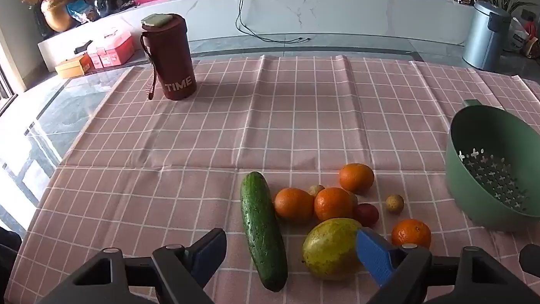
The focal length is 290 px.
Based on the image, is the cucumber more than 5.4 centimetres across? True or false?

False

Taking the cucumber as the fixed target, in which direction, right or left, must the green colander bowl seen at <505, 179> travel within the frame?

Left

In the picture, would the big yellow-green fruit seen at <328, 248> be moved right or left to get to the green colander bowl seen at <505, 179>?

Right

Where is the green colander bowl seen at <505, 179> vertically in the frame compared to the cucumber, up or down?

Up

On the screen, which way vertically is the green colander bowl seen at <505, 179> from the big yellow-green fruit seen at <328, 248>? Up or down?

Up

